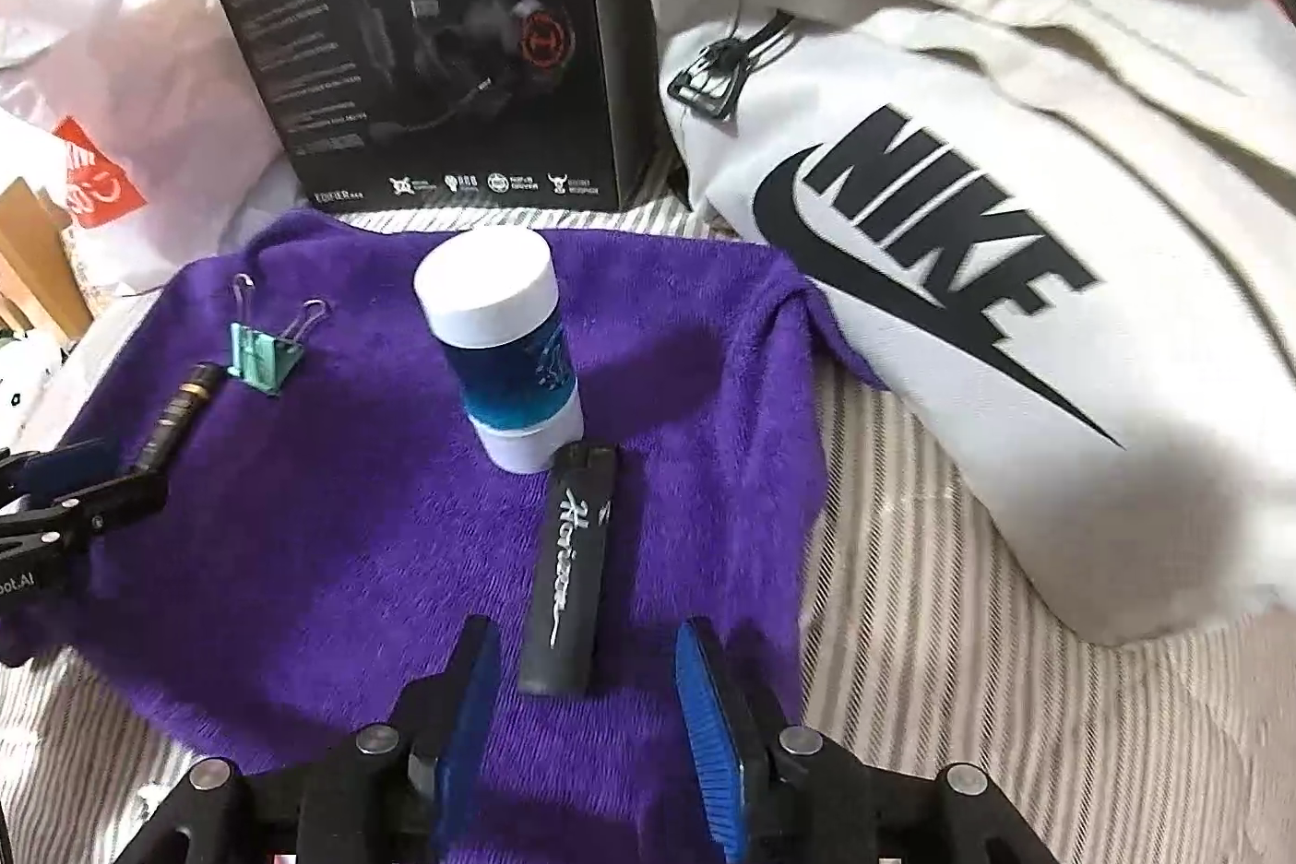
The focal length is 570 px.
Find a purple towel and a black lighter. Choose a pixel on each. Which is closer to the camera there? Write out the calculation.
Purple towel: pixel (317, 558), depth ≈ 18.0 cm
Black lighter: pixel (558, 645), depth ≈ 14.6 cm
Comparison: 14.6 < 18.0
Answer: black lighter
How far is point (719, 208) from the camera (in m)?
0.204
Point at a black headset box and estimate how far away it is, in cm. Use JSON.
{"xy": [445, 29], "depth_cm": 18.8}
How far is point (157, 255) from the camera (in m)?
0.273
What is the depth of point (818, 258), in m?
0.165
